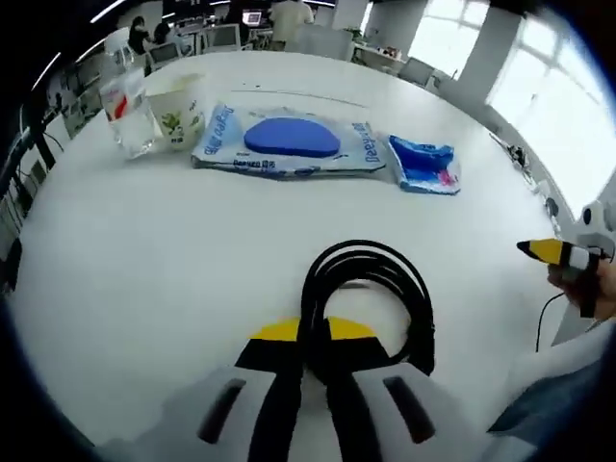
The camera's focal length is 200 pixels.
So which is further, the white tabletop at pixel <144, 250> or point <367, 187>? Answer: Point <367, 187>.
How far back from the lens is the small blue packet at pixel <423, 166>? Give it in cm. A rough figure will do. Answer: About 25 cm.
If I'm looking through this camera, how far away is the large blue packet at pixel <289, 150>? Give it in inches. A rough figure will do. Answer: About 8 in.
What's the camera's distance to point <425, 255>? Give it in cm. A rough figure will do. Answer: About 18 cm.
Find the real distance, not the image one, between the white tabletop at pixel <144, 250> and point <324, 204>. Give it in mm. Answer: About 170 mm.
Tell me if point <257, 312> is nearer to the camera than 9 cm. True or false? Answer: False.
